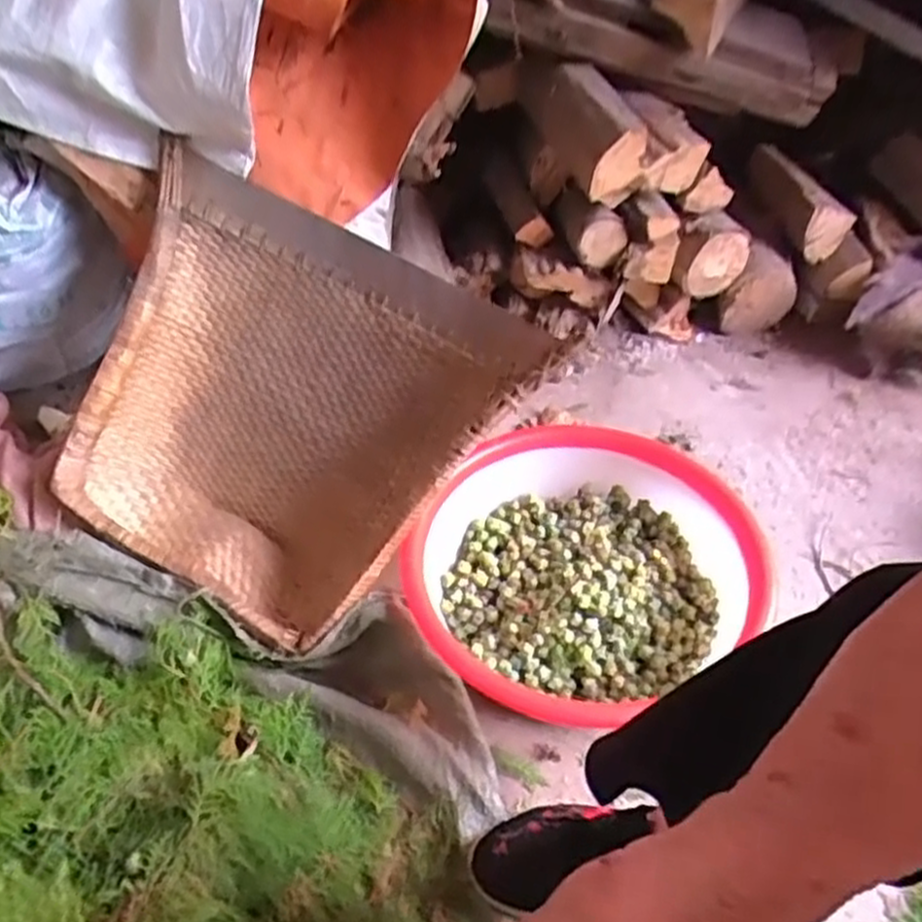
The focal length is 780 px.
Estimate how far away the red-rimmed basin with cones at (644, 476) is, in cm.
82.4
